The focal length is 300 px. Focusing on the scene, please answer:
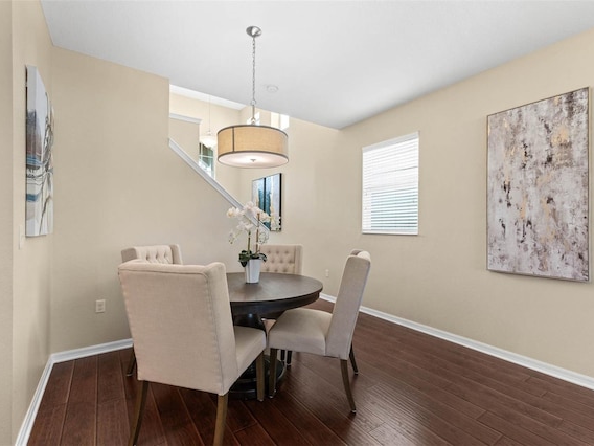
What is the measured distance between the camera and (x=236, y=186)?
7.74 metres

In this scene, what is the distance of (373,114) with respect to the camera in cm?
411

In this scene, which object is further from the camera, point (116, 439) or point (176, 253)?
point (176, 253)

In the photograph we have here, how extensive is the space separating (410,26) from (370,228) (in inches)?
99.1

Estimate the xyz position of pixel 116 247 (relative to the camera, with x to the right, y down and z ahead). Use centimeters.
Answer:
(-177, 24, 291)

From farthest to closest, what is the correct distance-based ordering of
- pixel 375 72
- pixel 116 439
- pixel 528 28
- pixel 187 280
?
pixel 375 72 > pixel 528 28 > pixel 116 439 > pixel 187 280

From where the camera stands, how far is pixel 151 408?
1946mm

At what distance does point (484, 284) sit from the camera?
9.79ft

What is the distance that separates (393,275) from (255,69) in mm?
2926

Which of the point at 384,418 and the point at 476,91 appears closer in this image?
the point at 384,418

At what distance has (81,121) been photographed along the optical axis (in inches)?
108

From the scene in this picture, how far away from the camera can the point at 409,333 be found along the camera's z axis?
135 inches

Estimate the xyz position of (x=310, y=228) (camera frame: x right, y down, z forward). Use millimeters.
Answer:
(233, 102, 5329)

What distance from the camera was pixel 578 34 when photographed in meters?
2.40

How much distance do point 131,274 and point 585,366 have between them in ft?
10.9

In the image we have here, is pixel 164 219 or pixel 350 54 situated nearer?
pixel 350 54

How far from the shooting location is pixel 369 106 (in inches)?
150

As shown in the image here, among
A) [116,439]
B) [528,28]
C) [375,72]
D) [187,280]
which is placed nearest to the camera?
[187,280]

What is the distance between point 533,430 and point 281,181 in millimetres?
5080

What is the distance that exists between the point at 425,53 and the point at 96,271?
364 cm

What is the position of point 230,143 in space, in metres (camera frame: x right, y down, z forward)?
(-0.53, -0.63, 2.35)

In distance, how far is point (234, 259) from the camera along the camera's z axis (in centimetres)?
363

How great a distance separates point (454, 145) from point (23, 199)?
12.1 feet
